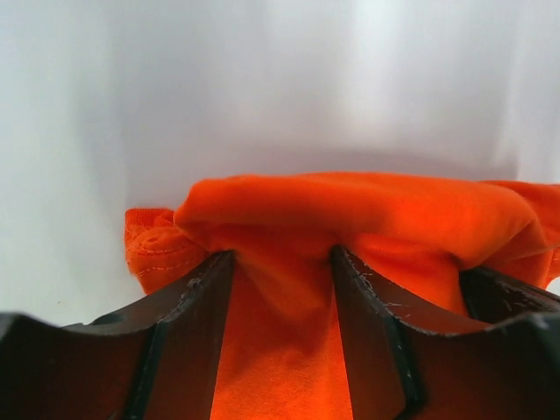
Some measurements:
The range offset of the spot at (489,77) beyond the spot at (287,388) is 2.7 cm.
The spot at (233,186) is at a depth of 12.3 cm.
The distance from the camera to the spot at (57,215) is 13.4 cm.
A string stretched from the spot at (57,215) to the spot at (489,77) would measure 20.3 cm.
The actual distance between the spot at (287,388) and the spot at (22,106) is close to 14.5 cm.
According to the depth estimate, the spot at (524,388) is 3.6 cm from the camera.
